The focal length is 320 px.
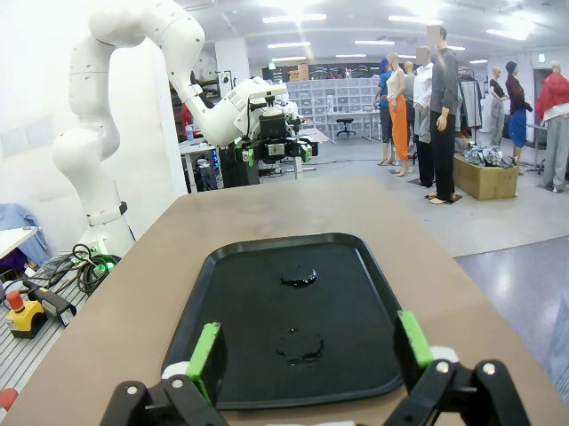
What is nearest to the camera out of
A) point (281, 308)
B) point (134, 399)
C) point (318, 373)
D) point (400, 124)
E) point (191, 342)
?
point (134, 399)

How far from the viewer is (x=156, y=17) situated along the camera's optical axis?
0.607 metres

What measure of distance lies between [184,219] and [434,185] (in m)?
3.740

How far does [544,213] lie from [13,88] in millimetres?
4830

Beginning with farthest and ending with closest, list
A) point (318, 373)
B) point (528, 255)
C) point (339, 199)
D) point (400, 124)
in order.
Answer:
1. point (400, 124)
2. point (528, 255)
3. point (339, 199)
4. point (318, 373)

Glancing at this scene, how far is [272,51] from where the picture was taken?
16.641 feet

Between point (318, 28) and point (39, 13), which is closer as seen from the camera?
point (39, 13)

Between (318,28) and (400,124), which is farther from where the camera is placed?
(318,28)

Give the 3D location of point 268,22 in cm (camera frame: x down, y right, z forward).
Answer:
(-344.8, -17.3, 483.4)

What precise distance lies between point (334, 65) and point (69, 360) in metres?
5.803

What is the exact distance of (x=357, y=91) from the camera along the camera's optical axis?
5289mm

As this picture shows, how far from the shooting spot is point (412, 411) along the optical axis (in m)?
0.068

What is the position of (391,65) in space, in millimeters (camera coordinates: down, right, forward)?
(-2268, 1612, 4080)

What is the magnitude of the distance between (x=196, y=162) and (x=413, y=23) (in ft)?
15.261

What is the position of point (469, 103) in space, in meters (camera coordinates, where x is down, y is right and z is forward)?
(-1.673, 2.657, 3.762)

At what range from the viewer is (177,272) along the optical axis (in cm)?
51.2

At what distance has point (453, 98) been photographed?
8.778 ft

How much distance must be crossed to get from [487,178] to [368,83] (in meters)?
3.028

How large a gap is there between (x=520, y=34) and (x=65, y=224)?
6.733 meters

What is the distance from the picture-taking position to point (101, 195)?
0.763m

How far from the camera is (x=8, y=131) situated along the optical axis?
1734 millimetres

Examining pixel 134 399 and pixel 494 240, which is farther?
pixel 494 240

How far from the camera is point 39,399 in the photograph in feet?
0.812
